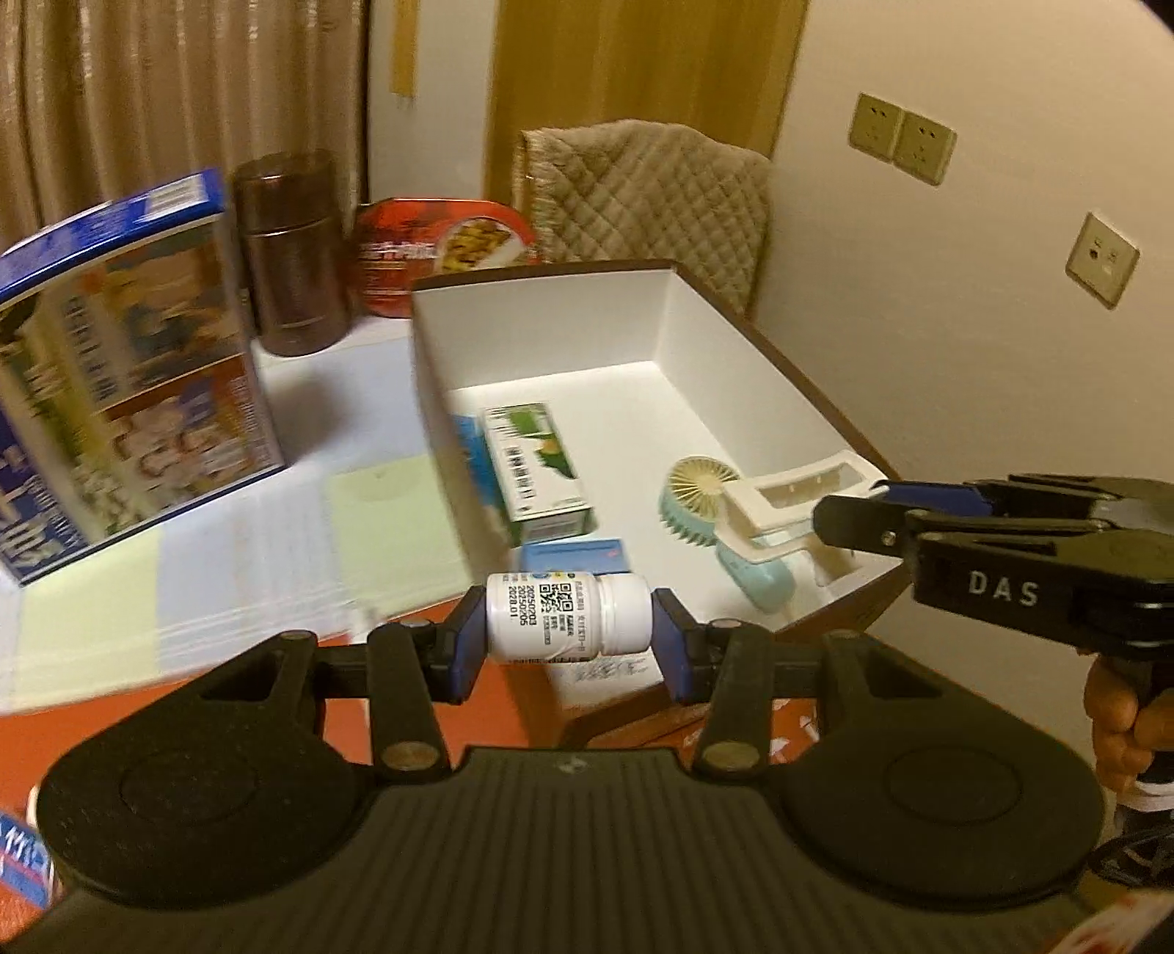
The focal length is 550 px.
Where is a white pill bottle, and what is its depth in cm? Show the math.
Pixel: (544, 617)
Opposite edges: (569, 572), (569, 661)
Span in pixels = 661 - 572 = 89 px
Physical span ~ 2.3 cm
Depth = focal length * physical span / span in pixels = 550 * 2.3 / 89 = 14.2 cm
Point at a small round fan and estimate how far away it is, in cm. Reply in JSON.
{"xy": [690, 498], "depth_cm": 37.8}
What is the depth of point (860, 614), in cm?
27.1
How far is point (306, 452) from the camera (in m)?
0.41
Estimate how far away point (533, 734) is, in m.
0.27
